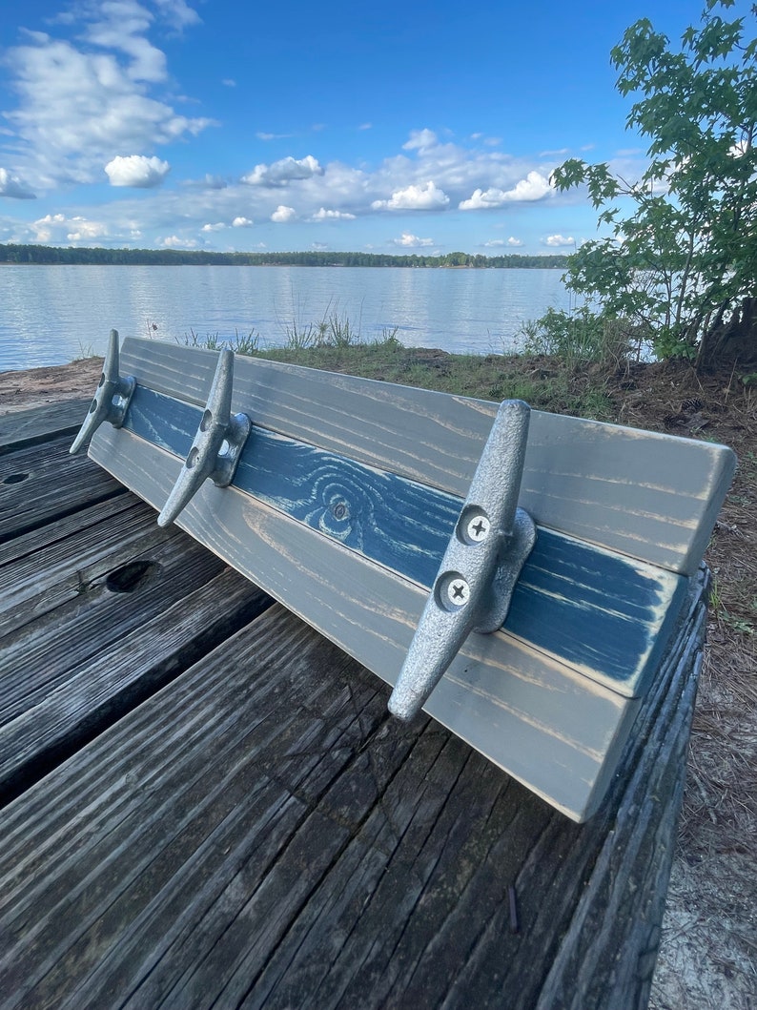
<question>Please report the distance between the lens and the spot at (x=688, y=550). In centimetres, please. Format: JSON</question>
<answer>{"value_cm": 41.0}</answer>
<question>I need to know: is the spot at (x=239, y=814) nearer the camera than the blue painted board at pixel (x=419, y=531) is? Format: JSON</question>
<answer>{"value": true}</answer>
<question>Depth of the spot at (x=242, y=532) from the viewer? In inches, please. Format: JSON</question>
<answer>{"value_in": 29.0}</answer>
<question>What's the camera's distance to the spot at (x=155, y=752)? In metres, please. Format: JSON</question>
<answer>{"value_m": 0.516}</answer>
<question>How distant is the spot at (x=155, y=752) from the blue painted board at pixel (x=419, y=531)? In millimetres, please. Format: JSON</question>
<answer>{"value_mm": 268}</answer>
